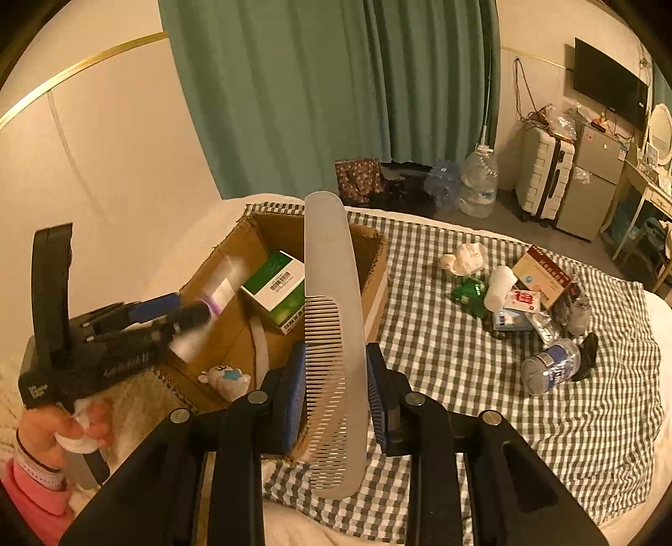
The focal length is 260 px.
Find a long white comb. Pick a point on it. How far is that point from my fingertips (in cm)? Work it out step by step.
Where the fingertips would meet: at (338, 352), depth ≈ 12.9 cm
Long white comb: at (331, 294), depth ≈ 11.5 cm
Ahead = object depth - fingertip depth = 11.5 - 12.9 = -1.4 cm
Right of the fingertips ≈ -0.3 cm
Down from the fingertips ≈ -3.1 cm
Distance = √(ahead² + right² + down²) = √((-1.4)² + (-0.3)² + (-3.1)²) = 3.4 cm
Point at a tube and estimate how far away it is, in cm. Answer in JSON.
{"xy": [219, 289], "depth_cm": 35.7}
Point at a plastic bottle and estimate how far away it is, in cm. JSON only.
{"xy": [550, 370], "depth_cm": 24.0}
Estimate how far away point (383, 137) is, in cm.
180.0
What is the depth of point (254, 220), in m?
0.387
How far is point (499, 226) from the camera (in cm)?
136.8
